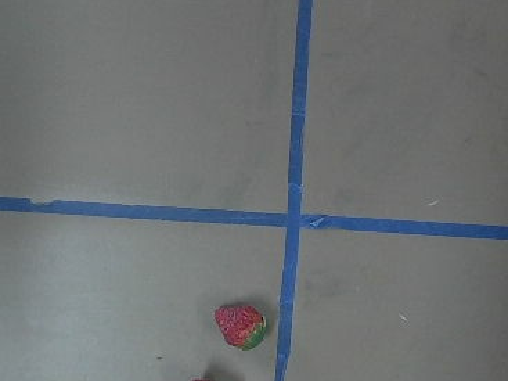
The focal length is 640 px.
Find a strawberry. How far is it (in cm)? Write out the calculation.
Pixel: (242, 324)
Edge pixels: (234, 306), (254, 346)
Size in the image = sqrt((254 - 234)^2 + (346 - 306)^2) = 45 px
Physical size ≈ 3.2 cm
Distance from the camera = focal length * physical size / size in the image = 640 * 3.2 / 45 = 45.5 cm
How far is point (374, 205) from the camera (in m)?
0.472
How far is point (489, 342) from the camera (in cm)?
48.9
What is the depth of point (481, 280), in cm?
48.2
